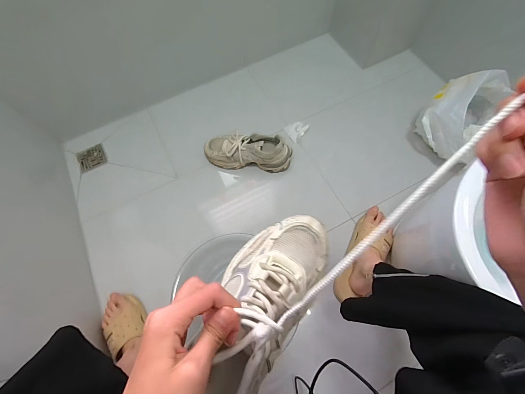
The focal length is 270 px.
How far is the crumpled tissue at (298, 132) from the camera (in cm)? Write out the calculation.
Opposite edges: (308, 124), (293, 142)
Real span ≈ 8.5 cm
Apparent span = sqrt((308 - 293)^2 + (142 - 124)^2) = 23 px
Distance from the camera = focal length * real span / apparent span = 270 * 8.5 / 23 = 99.8 cm
